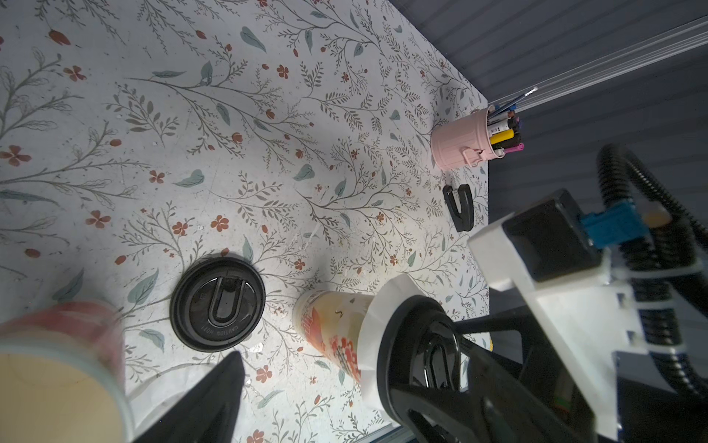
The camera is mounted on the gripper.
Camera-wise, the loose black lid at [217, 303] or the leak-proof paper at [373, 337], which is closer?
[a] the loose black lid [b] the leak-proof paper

b

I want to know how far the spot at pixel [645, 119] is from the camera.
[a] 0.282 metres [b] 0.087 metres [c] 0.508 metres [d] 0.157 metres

c

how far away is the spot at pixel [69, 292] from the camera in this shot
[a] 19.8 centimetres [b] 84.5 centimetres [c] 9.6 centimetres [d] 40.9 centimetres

a

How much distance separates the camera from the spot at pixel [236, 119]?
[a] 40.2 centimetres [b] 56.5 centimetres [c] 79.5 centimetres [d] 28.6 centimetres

d

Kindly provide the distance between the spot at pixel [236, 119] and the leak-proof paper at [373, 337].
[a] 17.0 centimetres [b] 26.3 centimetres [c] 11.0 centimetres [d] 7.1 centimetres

b

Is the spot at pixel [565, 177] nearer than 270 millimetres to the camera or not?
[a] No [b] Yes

a

